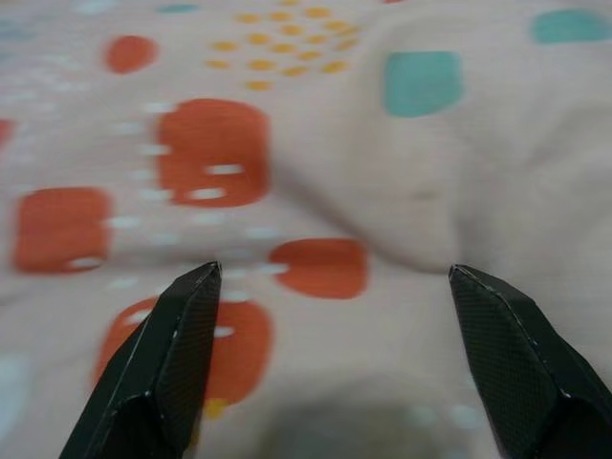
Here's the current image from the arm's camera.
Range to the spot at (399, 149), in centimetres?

Maybe 10.9 cm.

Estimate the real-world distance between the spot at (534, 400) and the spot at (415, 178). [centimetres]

5.8 cm

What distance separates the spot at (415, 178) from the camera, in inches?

Looks like 4.2 in.

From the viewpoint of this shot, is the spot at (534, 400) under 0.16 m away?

Yes.

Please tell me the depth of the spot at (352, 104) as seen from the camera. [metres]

I'd estimate 0.113 m.

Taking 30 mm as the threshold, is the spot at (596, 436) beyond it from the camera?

Yes.

